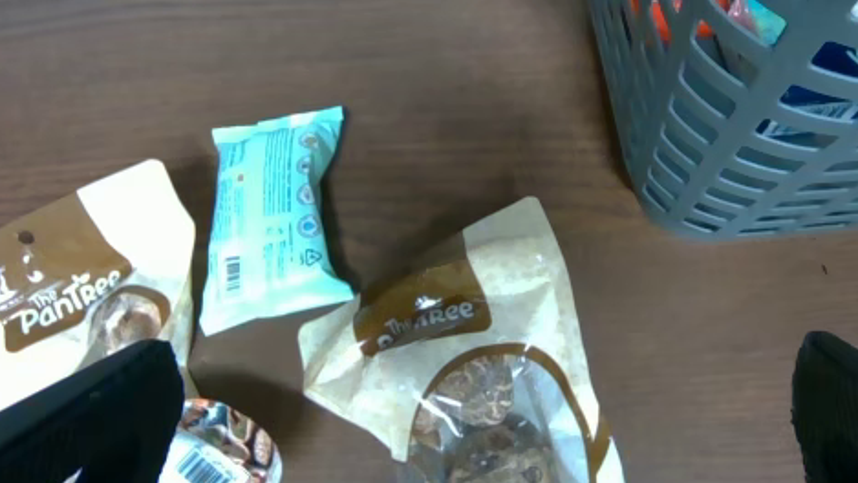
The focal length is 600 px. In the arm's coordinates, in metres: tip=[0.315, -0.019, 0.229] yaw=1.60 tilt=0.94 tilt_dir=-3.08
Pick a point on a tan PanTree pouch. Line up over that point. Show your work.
Tan PanTree pouch: pixel (35, 284)
Spot straight below the gripper: (476, 440)
Gap right in the picture ≈ -0.234 m
Gap up in the picture ≈ 0.074 m
Picture right, in the arm's axes = (cos(yaw), sin(yaw)) = (cos(1.60), sin(1.60)) = (-0.029, 1.000)
Picture up, in the arm's axes = (-sin(yaw), cos(yaw)) = (-1.000, -0.029)
Move = gap right × picture right + gap up × picture up = -0.234 × (-0.029, 1.000) + 0.074 × (-1.000, -0.029) = (-0.067, -0.236) m
New position = tip + move = (0.315, -0.019) + (-0.067, -0.236) = (0.248, -0.255) m
Distance to move = √((-0.067)² + (-0.236)²) = 0.245 m
Already lined up (within 0.02 m)? 0.245 ≥ 0.02, so no
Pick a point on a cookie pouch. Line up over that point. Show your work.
Cookie pouch: pixel (474, 366)
Spot straight below the gripper: (476, 440)
Gap right in the picture ≈ 0.000 m
Gap up in the picture ≈ 0.032 m
Picture right, in the arm's axes = (cos(yaw), sin(yaw)) = (cos(1.60), sin(1.60)) = (-0.029, 1.000)
Picture up, in the arm's axes = (-sin(yaw), cos(yaw)) = (-1.000, -0.029)
Move = gap right × picture right + gap up × picture up = 0.000 × (-0.029, 1.000) + 0.032 × (-1.000, -0.029) = (-0.032, -0.001) m
New position = tip + move = (0.315, -0.019) + (-0.032, -0.001) = (0.283, -0.020) m
Distance to move = √((-0.032)² + (-0.001)²) = 0.032 m
Already lined up (within 0.02 m)? 0.032 ≥ 0.02, so no
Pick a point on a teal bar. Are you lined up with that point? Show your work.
Teal bar: pixel (275, 209)
Spot straight below the gripper: (476, 440)
Gap right in the picture ≈ -0.113 m
Gap up in the picture ≈ 0.118 m
Picture right, in the arm's axes = (cos(yaw), sin(yaw)) = (cos(1.60), sin(1.60)) = (-0.029, 1.000)
Picture up, in the arm's axes = (-sin(yaw), cos(yaw)) = (-1.000, -0.029)
Move = gap right × picture right + gap up × picture up = -0.113 × (-0.029, 1.000) + 0.118 × (-1.000, -0.029) = (-0.115, -0.116) m
New position = tip + move = (0.315, -0.019) + (-0.115, -0.116) = (0.200, -0.135) m
Distance to move = √((-0.115)² + (-0.116)²) = 0.163 m
Lined up (within 0.02 m)? 0.163 ≥ 0.02, so no
